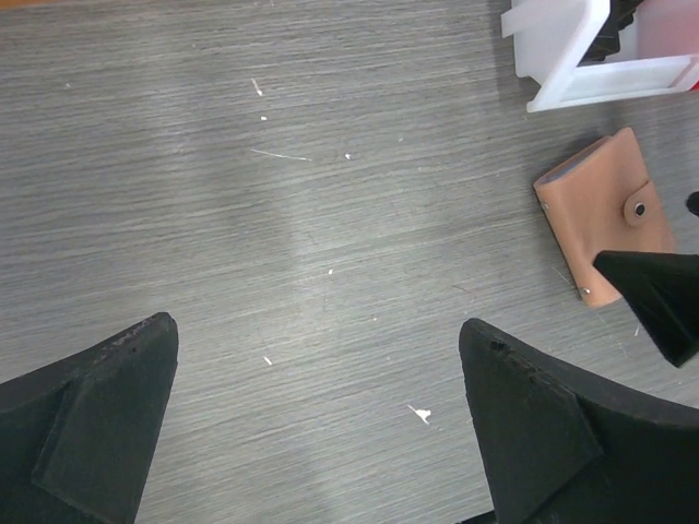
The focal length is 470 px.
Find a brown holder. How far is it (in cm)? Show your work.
Location: (595, 193)
Opposite edges: (558, 241), (658, 198)
Apparent size = √((658 - 558)² + (241 - 198)²) = 109 px
Physical size ≈ 7.5 cm
Distance = focal length × physical size / apparent size = 470 × 7.5 / 109 = 32.3 cm
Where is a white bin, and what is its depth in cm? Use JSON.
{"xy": [683, 33], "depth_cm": 29.5}
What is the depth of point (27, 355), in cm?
26.5
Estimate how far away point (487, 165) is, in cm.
31.7
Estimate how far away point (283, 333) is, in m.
0.301
